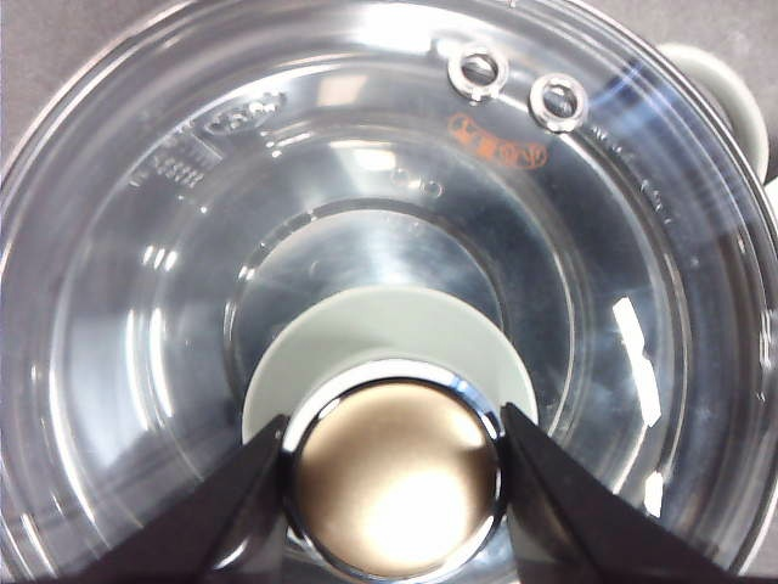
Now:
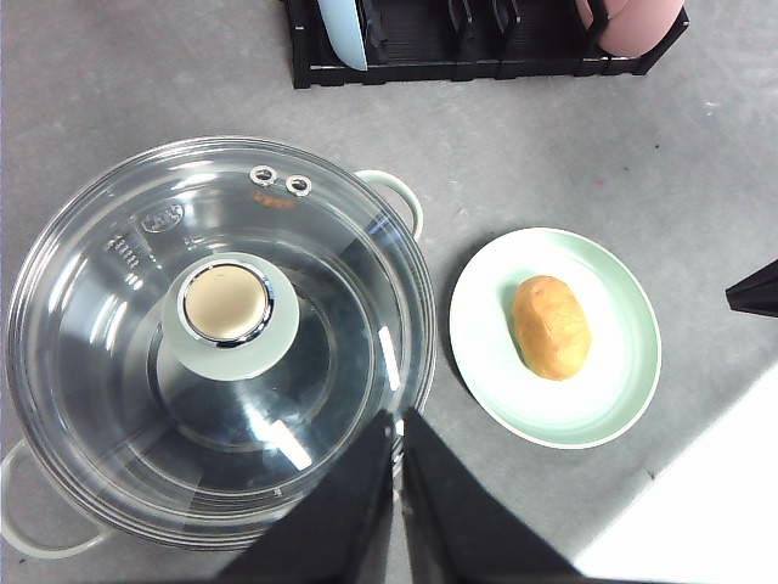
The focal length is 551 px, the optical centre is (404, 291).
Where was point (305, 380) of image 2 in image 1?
hidden
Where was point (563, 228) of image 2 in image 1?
out of view
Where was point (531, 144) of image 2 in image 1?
out of view
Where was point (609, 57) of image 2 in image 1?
out of view
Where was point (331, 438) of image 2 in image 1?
hidden
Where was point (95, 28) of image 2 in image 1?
out of view
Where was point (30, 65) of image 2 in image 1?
out of view
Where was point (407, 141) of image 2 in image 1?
out of view
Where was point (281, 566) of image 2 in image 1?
on the gripper
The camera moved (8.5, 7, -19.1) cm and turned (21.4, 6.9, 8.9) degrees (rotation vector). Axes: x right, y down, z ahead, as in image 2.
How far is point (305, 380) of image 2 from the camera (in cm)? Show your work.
In image 1: hidden, so can't triangulate
Depth by eye ≈ 43.7 cm
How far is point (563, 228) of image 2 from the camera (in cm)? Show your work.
In image 1: out of view, so can't triangulate
Depth by eye ≈ 56.8 cm
